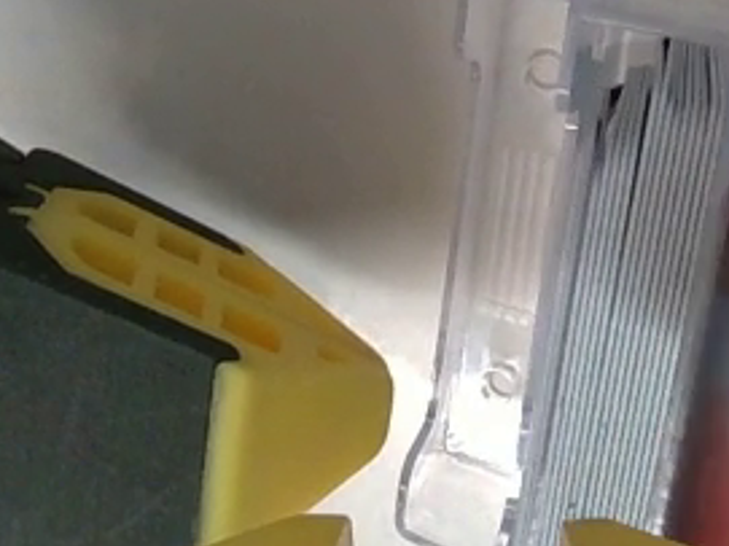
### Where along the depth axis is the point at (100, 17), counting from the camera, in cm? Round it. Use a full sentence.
The camera's distance to the point at (100, 17) comes out to 23 centimeters.

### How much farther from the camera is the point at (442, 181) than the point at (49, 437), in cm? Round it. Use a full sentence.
The extra depth of the point at (442, 181) over the point at (49, 437) is 6 centimeters.

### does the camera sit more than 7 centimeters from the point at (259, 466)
yes

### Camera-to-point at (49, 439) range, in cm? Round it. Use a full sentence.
From the lens, the point at (49, 439) is about 15 centimeters away.

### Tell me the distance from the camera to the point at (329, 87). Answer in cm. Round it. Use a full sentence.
The scene depth at the point at (329, 87) is 21 centimeters.

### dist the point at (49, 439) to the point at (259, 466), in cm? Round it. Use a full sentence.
The point at (259, 466) lies at a distance from the point at (49, 439) of about 3 centimeters.

